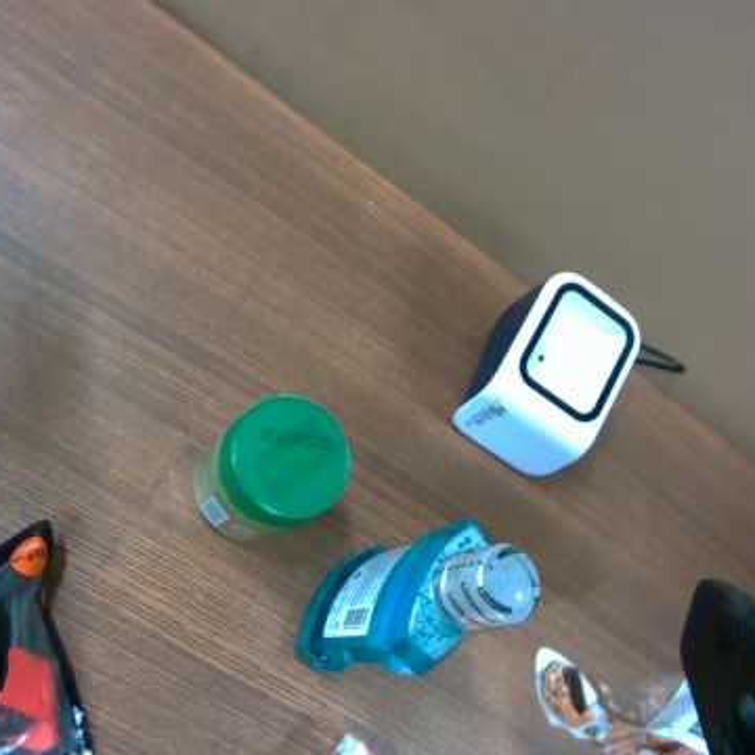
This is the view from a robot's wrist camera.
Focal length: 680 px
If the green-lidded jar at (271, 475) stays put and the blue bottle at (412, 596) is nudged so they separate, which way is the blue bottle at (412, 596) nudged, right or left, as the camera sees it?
right
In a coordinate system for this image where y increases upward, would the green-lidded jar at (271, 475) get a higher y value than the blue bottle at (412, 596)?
yes
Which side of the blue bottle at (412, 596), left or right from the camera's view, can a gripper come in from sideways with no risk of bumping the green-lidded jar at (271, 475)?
right
